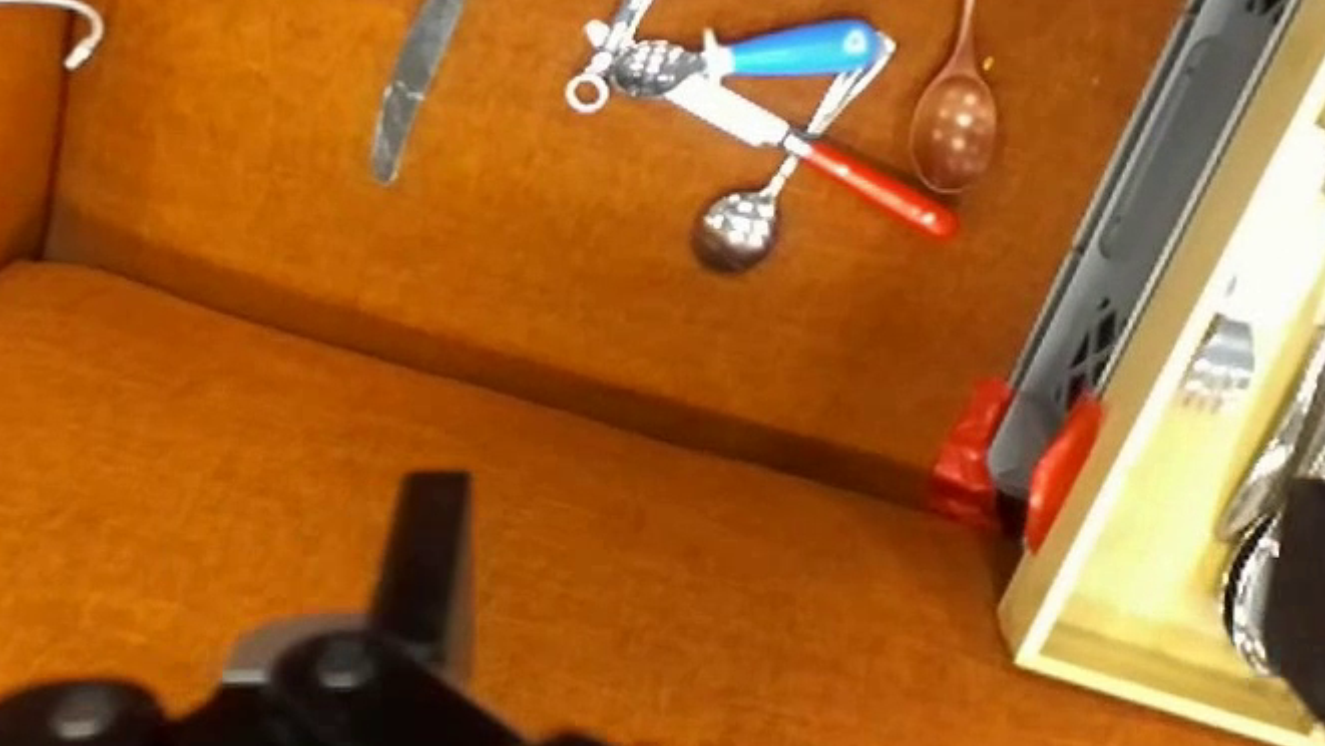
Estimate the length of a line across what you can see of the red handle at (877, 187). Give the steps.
True size ≈ 8.9 cm
Edge pixels: (808, 149), (955, 231)
Size in pixels = √((955 − 808)² + (231 − 149)²) = 168 px
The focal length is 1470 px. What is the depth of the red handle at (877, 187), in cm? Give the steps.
Distance from the camera = focal length × true size / size in pixels = 1470 × 8.9 / 168 = 77.9 cm
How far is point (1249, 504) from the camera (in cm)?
69.6
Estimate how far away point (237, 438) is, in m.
0.71
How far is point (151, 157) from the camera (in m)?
0.80
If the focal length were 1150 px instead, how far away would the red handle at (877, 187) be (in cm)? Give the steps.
Distance from the camera = focal length × true size / size in pixels = 1150 × 8.9 / 168 = 60.9 cm
